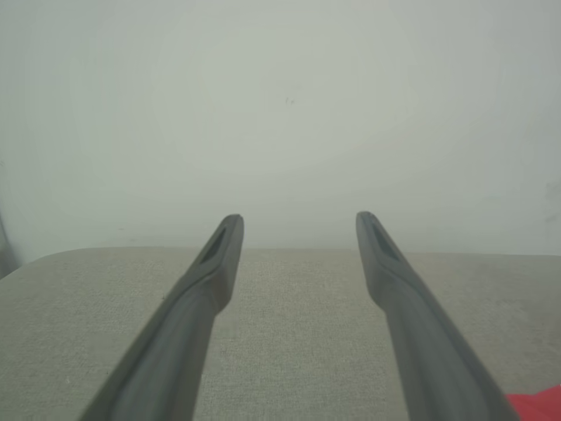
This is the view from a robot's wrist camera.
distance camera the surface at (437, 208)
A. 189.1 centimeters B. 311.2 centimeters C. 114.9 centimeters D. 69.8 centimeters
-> D
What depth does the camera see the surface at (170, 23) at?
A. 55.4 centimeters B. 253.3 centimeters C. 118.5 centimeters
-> A
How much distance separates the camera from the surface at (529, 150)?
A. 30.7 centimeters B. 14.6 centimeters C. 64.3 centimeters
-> C
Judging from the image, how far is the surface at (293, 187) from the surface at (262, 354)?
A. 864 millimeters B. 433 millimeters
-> B
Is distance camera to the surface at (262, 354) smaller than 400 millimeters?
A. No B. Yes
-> B
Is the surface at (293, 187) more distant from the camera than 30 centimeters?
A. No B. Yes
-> B
